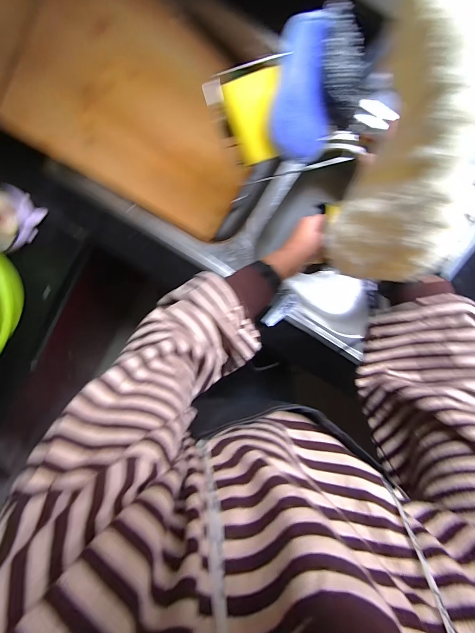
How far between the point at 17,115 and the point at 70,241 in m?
0.22

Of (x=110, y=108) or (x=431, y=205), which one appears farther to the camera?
(x=110, y=108)

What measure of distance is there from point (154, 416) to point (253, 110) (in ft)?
1.12

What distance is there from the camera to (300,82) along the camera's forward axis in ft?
1.10

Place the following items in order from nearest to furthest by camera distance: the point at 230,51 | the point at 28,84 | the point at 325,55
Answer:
the point at 325,55 → the point at 28,84 → the point at 230,51

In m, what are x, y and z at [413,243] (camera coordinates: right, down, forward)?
(0.143, -0.061, 0.248)

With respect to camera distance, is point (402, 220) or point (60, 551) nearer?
point (60, 551)

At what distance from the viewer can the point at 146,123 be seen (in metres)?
0.54

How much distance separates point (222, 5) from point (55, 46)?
0.30 meters

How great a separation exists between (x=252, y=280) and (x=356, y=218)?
185 mm

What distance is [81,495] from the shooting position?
0.548 ft

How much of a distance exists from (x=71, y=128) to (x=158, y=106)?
0.520 feet

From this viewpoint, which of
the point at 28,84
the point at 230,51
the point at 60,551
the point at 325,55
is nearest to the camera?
the point at 60,551

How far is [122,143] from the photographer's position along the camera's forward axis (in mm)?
544

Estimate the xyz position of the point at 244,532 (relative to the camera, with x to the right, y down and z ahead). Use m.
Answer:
(0.004, 0.127, 0.190)

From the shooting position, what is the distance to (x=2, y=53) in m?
0.43

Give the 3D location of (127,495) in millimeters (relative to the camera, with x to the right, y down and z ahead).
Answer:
(-63, 101, 179)

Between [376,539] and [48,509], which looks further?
[376,539]

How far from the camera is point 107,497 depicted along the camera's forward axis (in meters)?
0.17

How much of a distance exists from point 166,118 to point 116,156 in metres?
0.12

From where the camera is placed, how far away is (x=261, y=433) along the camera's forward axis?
0.26m

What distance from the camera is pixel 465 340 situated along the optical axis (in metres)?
0.34

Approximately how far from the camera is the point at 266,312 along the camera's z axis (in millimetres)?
452
